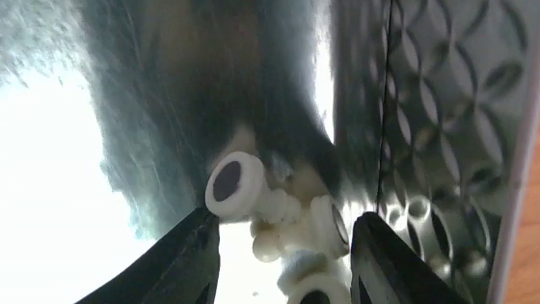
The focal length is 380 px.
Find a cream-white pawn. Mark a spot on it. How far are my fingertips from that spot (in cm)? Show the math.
Where the fingertips would meet: pixel (290, 226), depth ≈ 9.6 cm
Cream-white pawn: pixel (318, 232), depth ≈ 10.0 cm
Forward = object depth - fingertip depth = 10.0 - 9.6 = 0.4 cm
Right of the fingertips ≈ 0.7 cm
Down from the fingertips ≈ 0.3 cm
Straight-line distance = sqrt(forward^2 + right^2 + down^2) = sqrt(0.4^2 + 0.7^2 + 0.3^2) = 0.9 cm
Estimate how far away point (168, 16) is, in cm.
8.3
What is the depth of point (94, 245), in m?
0.10
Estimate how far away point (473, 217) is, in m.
0.07
